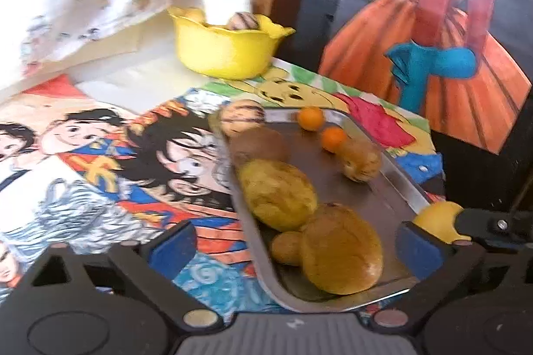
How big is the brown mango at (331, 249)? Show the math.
Real size ~ 5.3 cm
Edge pixels: (300, 249), (382, 249)
Size in pixels = 382 - 300 = 82 px
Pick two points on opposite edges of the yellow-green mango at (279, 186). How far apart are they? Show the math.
Real size ~ 5.1 cm
Edge pixels: (253, 216), (296, 167)
Size in pixels = sqrt((296 - 253)**2 + (216 - 167)**2) = 65 px
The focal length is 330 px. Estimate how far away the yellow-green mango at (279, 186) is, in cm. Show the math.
Depth = focal length * real size / size in pixels = 330 * 5.1 / 65 = 25.9 cm
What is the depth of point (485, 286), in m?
0.076
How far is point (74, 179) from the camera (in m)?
0.228
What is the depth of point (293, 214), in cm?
23.5
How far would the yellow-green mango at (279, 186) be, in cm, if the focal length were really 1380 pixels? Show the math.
Depth = focal length * real size / size in pixels = 1380 * 5.1 / 65 = 108.3 cm
